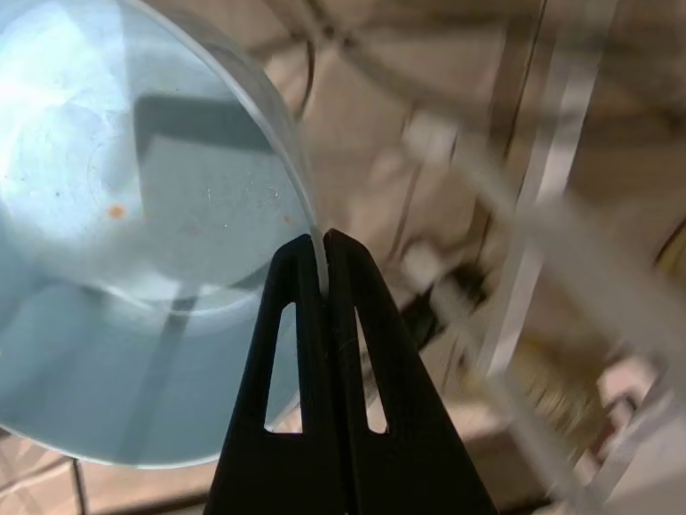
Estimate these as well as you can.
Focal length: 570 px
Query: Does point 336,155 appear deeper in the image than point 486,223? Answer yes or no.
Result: no
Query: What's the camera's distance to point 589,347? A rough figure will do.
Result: From the look of it, point 589,347 is 922 millimeters from the camera.
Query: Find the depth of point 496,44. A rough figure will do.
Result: From the viewpoint of this photo, point 496,44 is 535 millimeters away.
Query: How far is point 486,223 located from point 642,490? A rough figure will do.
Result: Measured point to point, point 486,223 and point 642,490 are 307 millimeters apart.
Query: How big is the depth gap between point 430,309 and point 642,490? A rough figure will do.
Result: The difference in camera distance, point 430,309 minus point 642,490, is 232 millimeters.
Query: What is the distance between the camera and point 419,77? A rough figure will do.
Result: Point 419,77 is at a depth of 526 millimeters.
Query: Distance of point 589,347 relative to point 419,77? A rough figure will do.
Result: Taking depth into account, point 419,77 and point 589,347 are 585 millimeters apart.
